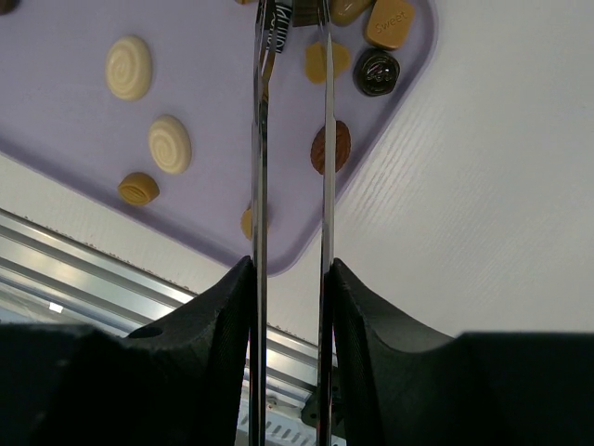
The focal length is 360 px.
Input: An arrow in the image starts at the white chocolate seen at (128,69) and ends at the rounded tan chocolate seen at (343,135). Ignoring vertical movement, which way does it point, left or right?
Output: Right.
Input: The arm sets a ruler down so it separates the dark brown chocolate seen at (376,72) from the white chocolate seen at (128,69). Which side of the ruler is the white chocolate seen at (128,69) on in the image, right or left?
Output: Left.
Input: Shifting the gripper to the camera's right: is that moving closer to the dark brown chocolate seen at (376,72)?
Output: Yes.
Input: To move the lavender plastic tray seen at (65,127) toward the middle of the image, do I slide it right or left?
Output: Right.
